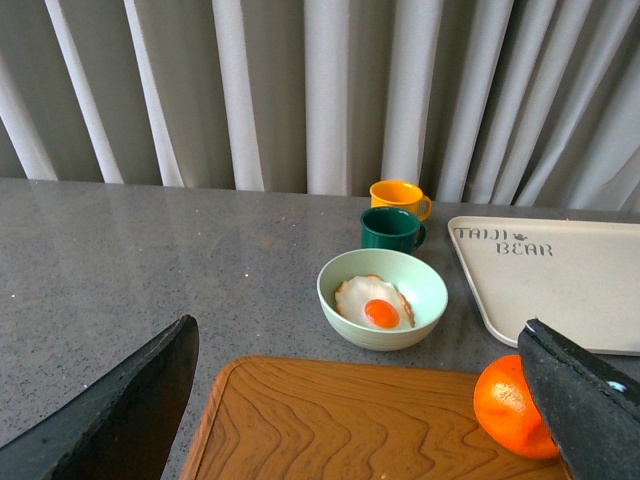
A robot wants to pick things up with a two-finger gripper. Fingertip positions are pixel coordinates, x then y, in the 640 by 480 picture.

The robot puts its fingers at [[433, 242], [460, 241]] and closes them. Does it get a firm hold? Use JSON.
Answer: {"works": false, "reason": "off_balance"}

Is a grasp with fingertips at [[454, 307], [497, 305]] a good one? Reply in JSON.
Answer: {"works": true}

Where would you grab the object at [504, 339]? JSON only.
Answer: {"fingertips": [[455, 280], [476, 280]]}

